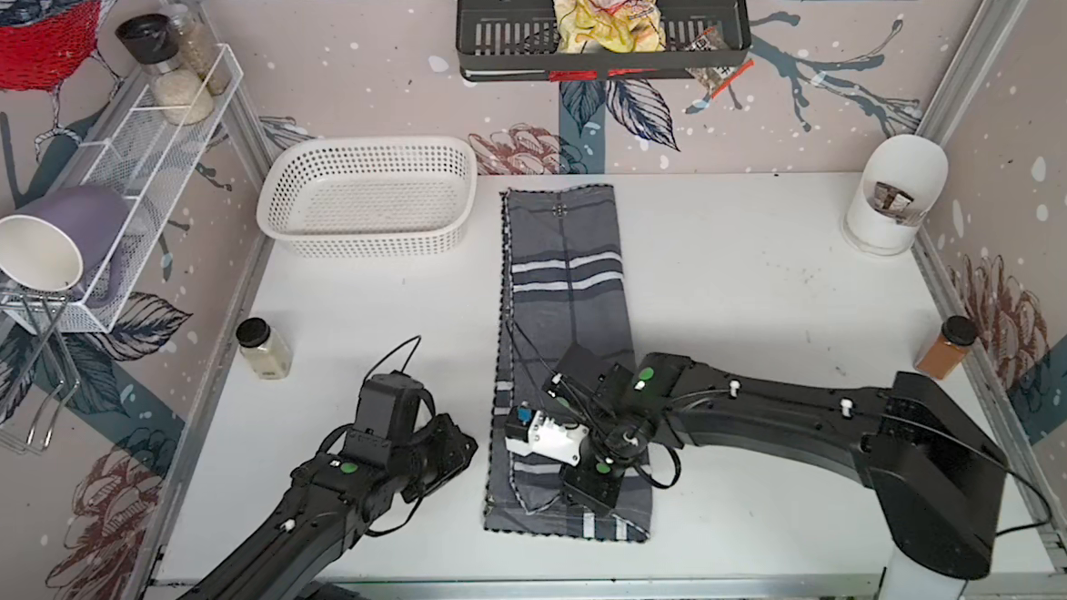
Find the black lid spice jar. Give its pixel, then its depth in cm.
(152, 38), 79.1 cm
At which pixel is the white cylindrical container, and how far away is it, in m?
(904, 176), 1.079 m
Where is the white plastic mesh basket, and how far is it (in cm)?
(365, 196), 122.6 cm
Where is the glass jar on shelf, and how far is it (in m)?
(196, 45), 0.862 m
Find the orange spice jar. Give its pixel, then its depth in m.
(952, 347), 0.917 m
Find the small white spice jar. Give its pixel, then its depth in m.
(265, 350), 0.931 m
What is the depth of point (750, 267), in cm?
111.1
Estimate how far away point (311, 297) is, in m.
1.084
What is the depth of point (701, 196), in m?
1.224
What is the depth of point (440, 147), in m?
1.210
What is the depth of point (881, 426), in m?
0.487
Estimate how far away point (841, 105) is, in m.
1.182
